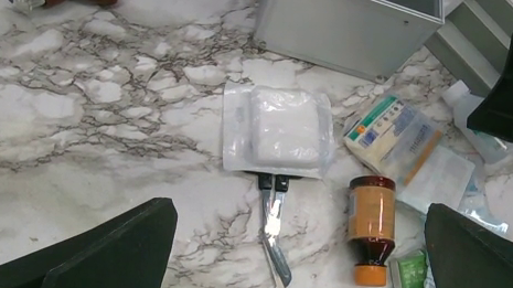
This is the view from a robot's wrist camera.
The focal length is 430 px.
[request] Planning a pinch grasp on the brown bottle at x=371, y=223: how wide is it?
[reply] Around 4.1 cm.
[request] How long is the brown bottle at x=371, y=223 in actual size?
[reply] Around 9.8 cm.
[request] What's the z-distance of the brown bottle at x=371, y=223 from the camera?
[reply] Around 39.2 cm.
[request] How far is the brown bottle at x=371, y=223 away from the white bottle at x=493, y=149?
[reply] Around 18.7 cm.
